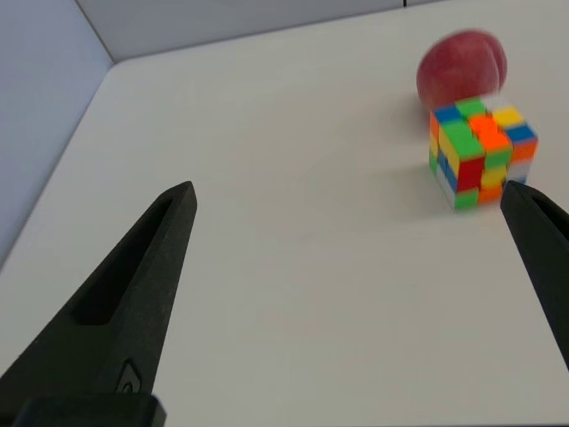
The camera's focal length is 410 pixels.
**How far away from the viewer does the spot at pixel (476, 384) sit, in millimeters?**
approximately 228 mm

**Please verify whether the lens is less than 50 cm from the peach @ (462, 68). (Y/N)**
Y

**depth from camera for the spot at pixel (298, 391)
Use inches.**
approximately 10.0 in

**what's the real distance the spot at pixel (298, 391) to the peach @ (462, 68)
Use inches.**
approximately 10.4 in

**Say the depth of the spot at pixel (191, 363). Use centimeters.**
approximately 28.5 cm

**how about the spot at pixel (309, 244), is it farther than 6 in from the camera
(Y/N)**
Y

